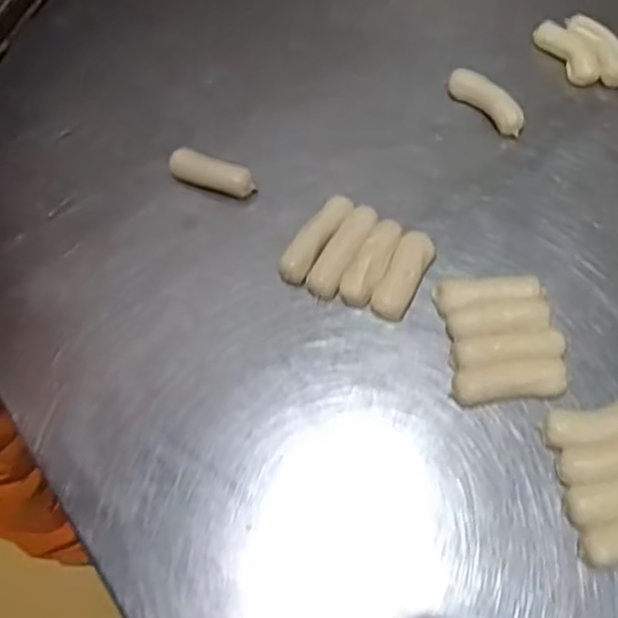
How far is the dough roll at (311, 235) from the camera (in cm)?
72.3
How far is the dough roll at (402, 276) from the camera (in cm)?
70.4
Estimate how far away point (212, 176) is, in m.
0.757
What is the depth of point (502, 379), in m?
0.633
